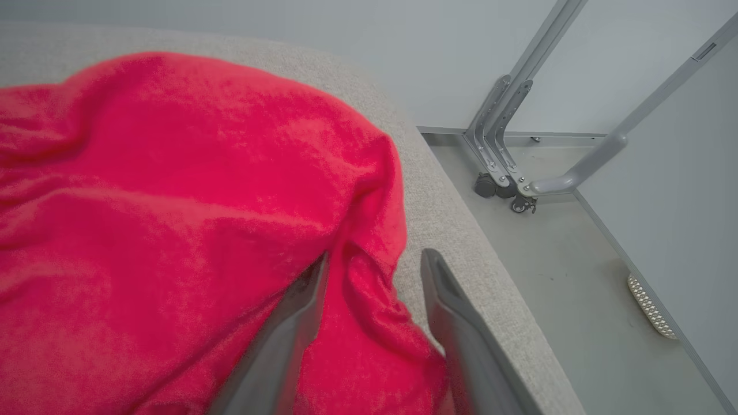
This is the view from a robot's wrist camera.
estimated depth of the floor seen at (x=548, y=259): 0.69 meters
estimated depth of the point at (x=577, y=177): 0.72 meters
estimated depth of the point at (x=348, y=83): 0.23 meters
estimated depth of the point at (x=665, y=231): 0.58 meters
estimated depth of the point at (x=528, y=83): 0.69 meters
